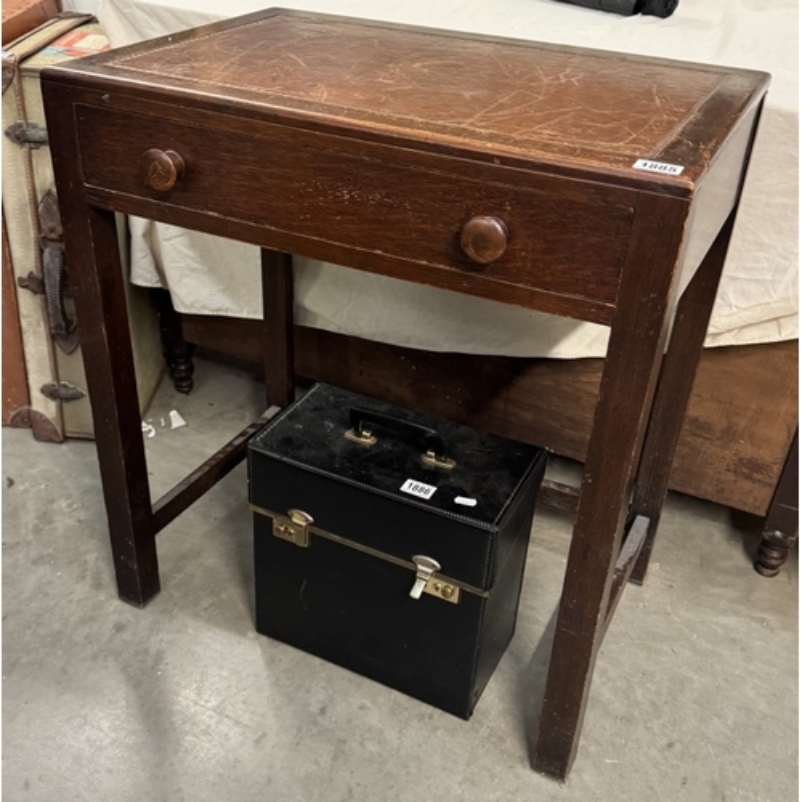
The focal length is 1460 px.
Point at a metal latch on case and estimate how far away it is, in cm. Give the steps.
Location: (432, 581)
Edges: (413, 557), (454, 603)
Apparent size = sqrt((454 - 413)^2 + (603 - 557)^2) = 62 px
Actual size ≈ 7.4 cm
Distance from the camera = focal length * actual size / apparent size = 1460 * 7.4 / 62 = 174.3 cm
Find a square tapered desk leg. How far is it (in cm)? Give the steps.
Location: (610, 478)
Edges: (552, 772), (668, 199)
Apparent size = sqrt((668 - 552)^2 + (772 - 199)^2) = 585 px
Actual size ≈ 60.4 cm
Distance from the camera = focal length * actual size / apparent size = 1460 * 60.4 / 585 = 150.7 cm
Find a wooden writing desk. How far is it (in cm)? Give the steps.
Location: (429, 215)
Edges: (50, 125), (704, 318)
Apparent size = sqrt((704 - 50)^2 + (318 - 125)^2) = 682 px
Actual size ≈ 72.1 cm
Distance from the camera = focal length * actual size / apparent size = 1460 * 72.1 / 682 = 154.3 cm
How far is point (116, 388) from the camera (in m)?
1.776
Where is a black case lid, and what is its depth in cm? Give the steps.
Location: (400, 454)
Edges: (268, 425), (518, 483)
Apparent size = sqrt((518 - 268)^2 + (483 - 425)^2) = 257 px
Actual size ≈ 31.2 cm
Distance from the camera = focal length * actual size / apparent size = 1460 * 31.2 / 257 = 177.2 cm
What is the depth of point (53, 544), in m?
2.077
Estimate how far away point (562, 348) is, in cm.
199.9
